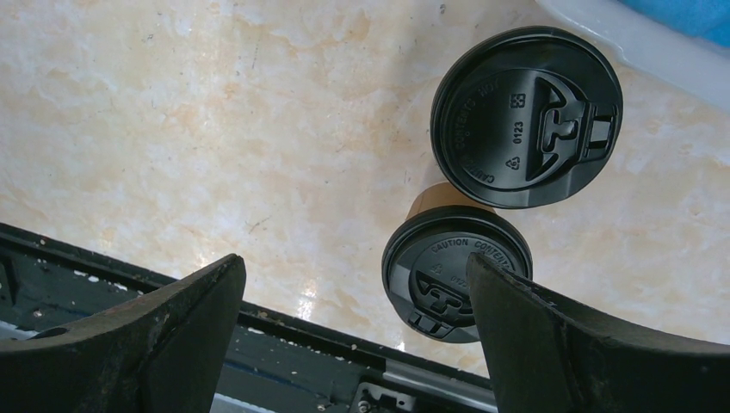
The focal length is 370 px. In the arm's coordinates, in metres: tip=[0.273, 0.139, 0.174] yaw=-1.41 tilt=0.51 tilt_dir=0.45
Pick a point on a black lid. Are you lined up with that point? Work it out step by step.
Black lid: pixel (528, 103)
Spot straight below the gripper: (390, 160)
Error right in the picture ≈ 0.070 m
Error up in the picture ≈ 0.058 m
Picture right, in the arm's axes = (cos(yaw), sin(yaw)) = (cos(-1.41), sin(-1.41)) = (0.160, -0.987)
Picture up, in the arm's axes = (-sin(yaw), cos(yaw)) = (0.987, 0.160)
Move = error right × picture right + error up × picture up = 0.070 × (0.160, -0.987) + 0.058 × (0.987, 0.160) = (0.068, -0.060) m
New position = tip + move = (0.273, 0.139) + (0.068, -0.060) = (0.341, 0.079) m
Length of the move = √(0.068² + (-0.060)²) = 0.091 m
Lined up (within 0.02 m)? 0.091 ≥ 0.02, so no
